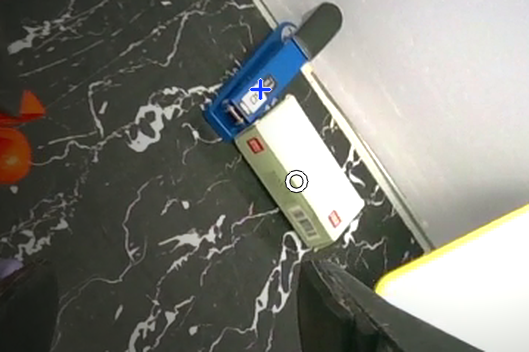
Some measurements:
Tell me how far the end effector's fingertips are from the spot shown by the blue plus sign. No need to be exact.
approx. 317 mm
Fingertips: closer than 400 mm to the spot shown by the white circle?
yes
